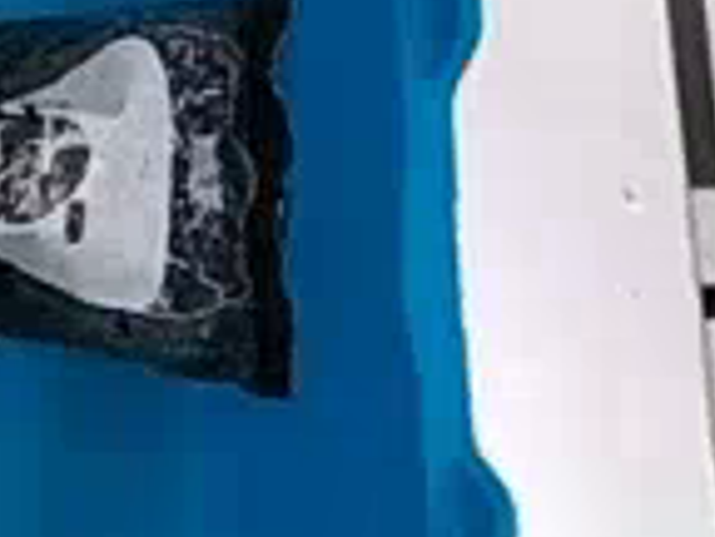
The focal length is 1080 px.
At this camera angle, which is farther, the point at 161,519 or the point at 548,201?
the point at 548,201

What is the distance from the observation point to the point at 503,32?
330 millimetres

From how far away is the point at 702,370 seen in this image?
379 mm

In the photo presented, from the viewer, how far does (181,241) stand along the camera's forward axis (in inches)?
6.89

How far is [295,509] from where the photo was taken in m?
0.227

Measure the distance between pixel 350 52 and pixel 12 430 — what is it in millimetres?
104

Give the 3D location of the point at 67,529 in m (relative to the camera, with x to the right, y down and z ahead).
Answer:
(-0.061, 0.054, 0.228)

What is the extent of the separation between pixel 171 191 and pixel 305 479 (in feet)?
0.254

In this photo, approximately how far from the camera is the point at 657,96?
37.8 cm

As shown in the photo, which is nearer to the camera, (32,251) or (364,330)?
(32,251)

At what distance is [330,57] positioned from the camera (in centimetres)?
22.4

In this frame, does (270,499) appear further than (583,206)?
No

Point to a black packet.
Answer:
[116,181]

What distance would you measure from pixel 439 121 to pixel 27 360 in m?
0.099

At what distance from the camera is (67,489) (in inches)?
9.01

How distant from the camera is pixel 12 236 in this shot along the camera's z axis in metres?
0.169

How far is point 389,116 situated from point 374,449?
2.59 inches

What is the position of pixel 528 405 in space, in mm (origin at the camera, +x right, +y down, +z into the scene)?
(50, 39, 320)
